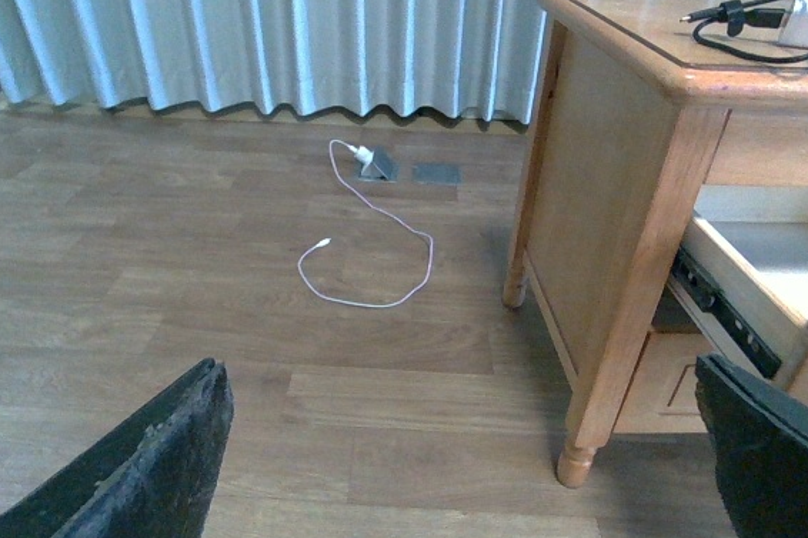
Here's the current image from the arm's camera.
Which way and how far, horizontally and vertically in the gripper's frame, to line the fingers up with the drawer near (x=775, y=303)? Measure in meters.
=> right by 0.245 / down by 0.144
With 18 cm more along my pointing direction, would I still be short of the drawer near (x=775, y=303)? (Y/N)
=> Y
